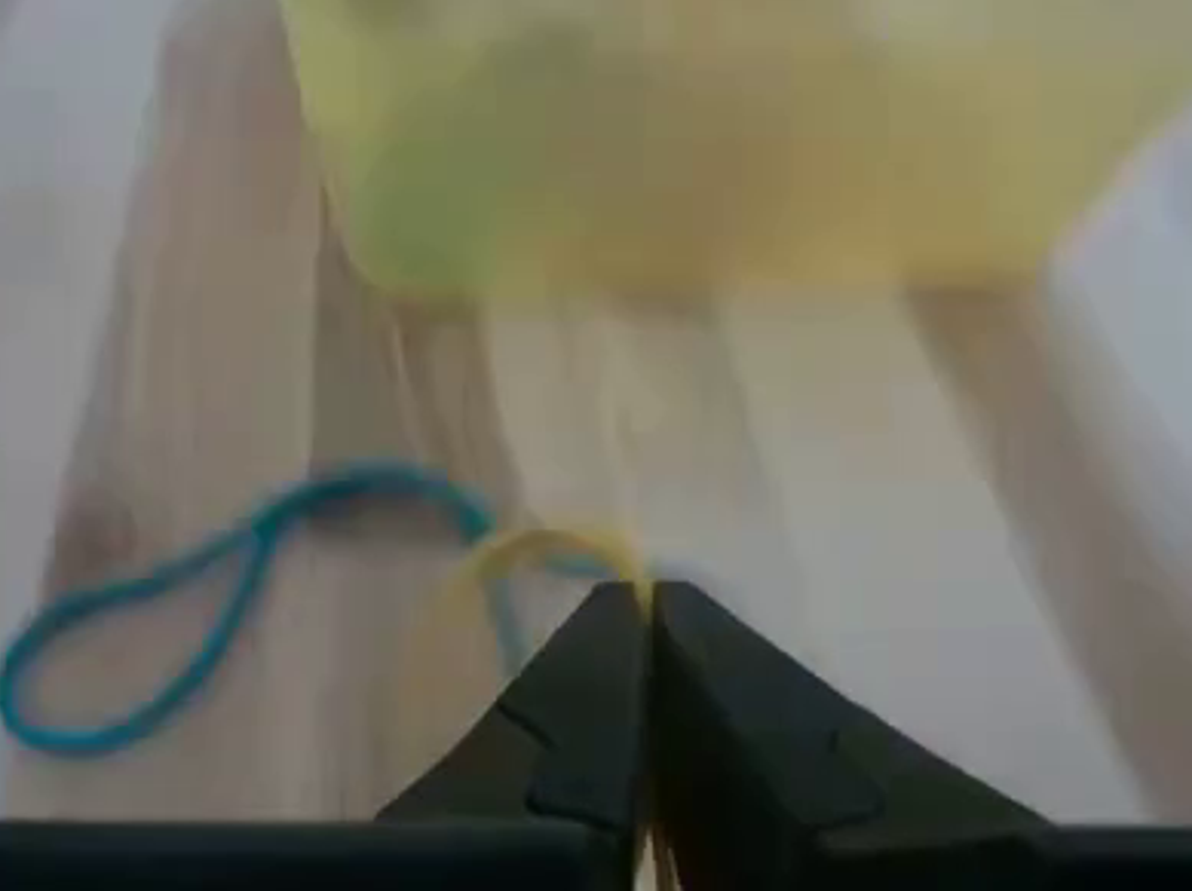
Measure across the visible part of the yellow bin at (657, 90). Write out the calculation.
Real size ≈ 17.1 cm
Opposite edges: (301, 94), (1190, 94)
Size in pixels = 1190 - 301 = 889 px
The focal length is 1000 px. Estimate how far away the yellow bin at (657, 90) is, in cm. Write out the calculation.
Depth = focal length * real size / size in pixels = 1000 * 17.1 / 889 = 19.2 cm
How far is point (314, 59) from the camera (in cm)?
16.9
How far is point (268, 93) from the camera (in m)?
0.26
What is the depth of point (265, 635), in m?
0.17
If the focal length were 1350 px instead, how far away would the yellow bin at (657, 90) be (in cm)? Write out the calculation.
Depth = focal length * real size / size in pixels = 1350 * 17.1 / 889 = 26.0 cm
